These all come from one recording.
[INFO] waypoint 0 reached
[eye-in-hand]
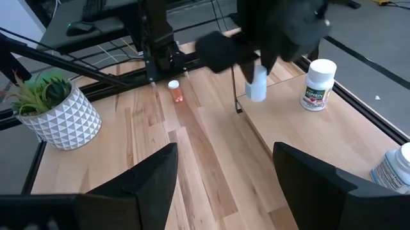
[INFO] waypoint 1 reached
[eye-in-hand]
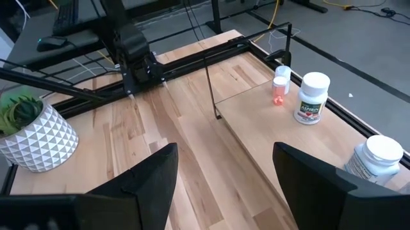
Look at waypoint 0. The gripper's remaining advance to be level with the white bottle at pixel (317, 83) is 26.9 centimeters.
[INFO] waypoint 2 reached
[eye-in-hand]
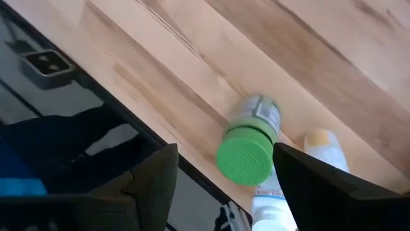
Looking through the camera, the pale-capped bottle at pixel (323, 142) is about 21.0 centimeters away.
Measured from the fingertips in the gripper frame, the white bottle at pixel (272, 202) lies 5.2 centimeters to the right, 9.8 centimeters down and 6.7 centimeters forward.
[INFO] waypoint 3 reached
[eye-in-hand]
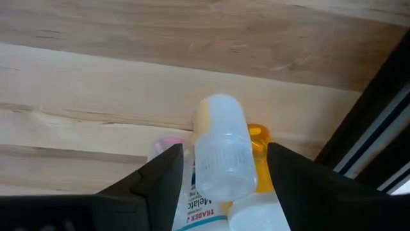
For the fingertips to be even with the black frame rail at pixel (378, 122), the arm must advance 2.9 centimeters.
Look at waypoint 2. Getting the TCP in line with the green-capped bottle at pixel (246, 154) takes 1.8 centimeters to the right and 2.9 centimeters down.
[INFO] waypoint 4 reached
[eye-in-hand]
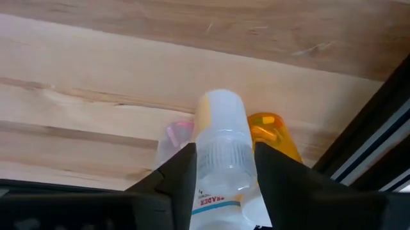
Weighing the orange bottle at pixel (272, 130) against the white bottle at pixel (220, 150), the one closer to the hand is the white bottle.
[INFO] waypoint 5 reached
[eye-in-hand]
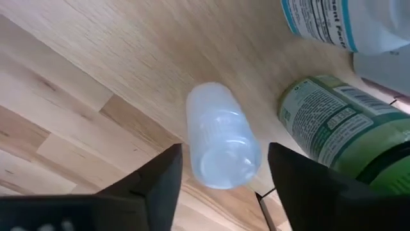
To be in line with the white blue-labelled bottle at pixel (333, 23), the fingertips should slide 3.8 centimeters to the right.
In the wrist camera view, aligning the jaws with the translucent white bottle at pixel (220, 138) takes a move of 0.6 centimeters to the left and 1.3 centimeters up.
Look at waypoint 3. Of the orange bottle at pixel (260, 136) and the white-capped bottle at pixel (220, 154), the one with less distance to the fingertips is the white-capped bottle.
